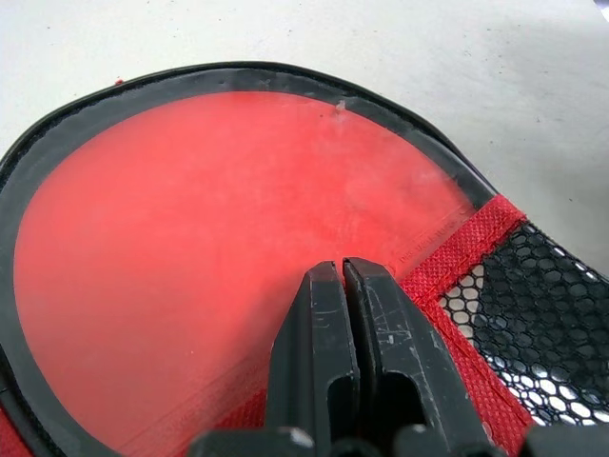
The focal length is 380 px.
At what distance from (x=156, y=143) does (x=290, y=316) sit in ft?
0.296

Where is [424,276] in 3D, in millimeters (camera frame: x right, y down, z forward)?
(32, 12, 100)

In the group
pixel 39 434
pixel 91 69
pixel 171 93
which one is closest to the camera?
pixel 39 434

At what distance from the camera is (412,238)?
4.46 inches

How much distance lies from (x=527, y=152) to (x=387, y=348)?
160 mm

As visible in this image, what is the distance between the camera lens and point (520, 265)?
0.333ft

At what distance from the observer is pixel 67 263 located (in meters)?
0.100

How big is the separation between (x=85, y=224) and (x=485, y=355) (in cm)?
11.4

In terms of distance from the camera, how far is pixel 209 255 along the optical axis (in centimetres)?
10.6

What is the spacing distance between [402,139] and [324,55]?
11.6 centimetres

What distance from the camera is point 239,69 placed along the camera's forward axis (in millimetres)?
157

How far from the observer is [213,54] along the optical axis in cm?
22.0

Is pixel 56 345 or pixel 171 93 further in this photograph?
pixel 171 93

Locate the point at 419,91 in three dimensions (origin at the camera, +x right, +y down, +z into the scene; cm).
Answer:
(6.3, -7.7, 20.7)

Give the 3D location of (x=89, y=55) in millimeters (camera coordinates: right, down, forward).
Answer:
(-123, -101, 214)

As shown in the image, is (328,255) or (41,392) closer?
(41,392)

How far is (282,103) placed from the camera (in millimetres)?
147

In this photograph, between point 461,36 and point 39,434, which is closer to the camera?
point 39,434

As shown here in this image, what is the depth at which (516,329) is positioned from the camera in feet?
0.311

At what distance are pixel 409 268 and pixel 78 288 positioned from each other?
0.089m

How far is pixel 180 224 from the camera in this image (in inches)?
4.31

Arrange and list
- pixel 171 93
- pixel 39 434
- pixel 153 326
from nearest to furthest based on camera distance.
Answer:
pixel 39 434, pixel 153 326, pixel 171 93

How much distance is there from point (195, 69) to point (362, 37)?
0.442 feet
